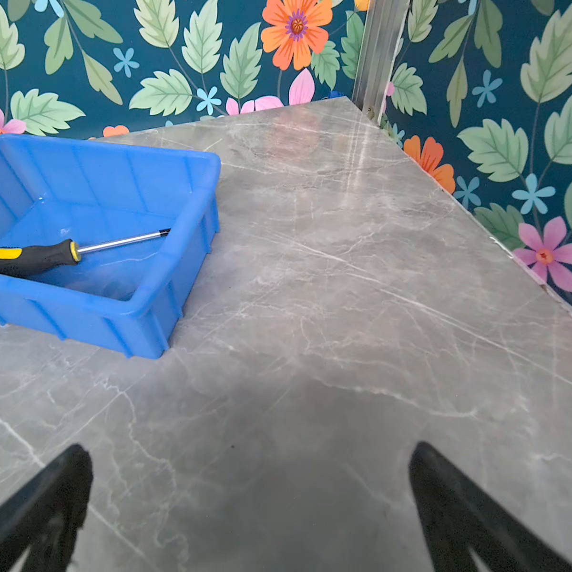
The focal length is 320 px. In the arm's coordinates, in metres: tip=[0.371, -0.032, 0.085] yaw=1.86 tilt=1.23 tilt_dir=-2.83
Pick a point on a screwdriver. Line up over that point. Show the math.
Screwdriver: at (20, 263)
Going straight down, the gripper lands at: (247, 510)
Offset right in the picture: about -0.154 m
Offset up in the picture: about 0.132 m
Picture right, in the arm's axes = (cos(yaw), sin(yaw)) = (cos(1.86), sin(1.86)) = (-0.285, 0.958)
Picture up, in the arm's axes = (-sin(yaw), cos(yaw)) = (-0.958, -0.285)
Move = offset right * picture right + offset up * picture up = -0.154 * (-0.285, 0.958) + 0.132 * (-0.958, -0.285) = (-0.083, -0.185) m
New position = tip + move = (0.371, -0.032) + (-0.083, -0.185) = (0.288, -0.217) m
Distance to move = sqrt((-0.083)^2 + (-0.185)^2) = 0.203 m
Lined up already (within 0.02 m)? 0.203 >= 0.02, so no
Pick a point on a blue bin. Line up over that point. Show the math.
Blue bin: at (32, 189)
Going straight down, the gripper lands at: (247, 510)
Offset right in the picture: about -0.183 m
Offset up in the picture: about 0.220 m
Picture right, in the arm's axes = (cos(yaw), sin(yaw)) = (cos(1.86), sin(1.86)) = (-0.285, 0.958)
Picture up, in the arm's axes = (-sin(yaw), cos(yaw)) = (-0.958, -0.285)
Move = offset right * picture right + offset up * picture up = -0.183 * (-0.285, 0.958) + 0.220 * (-0.958, -0.285) = (-0.159, -0.238) m
New position = tip + move = (0.371, -0.032) + (-0.159, -0.238) = (0.212, -0.270) m
Distance to move = sqrt((-0.159)^2 + (-0.238)^2) = 0.286 m
Lined up already (within 0.02 m)? 0.286 >= 0.02, so no
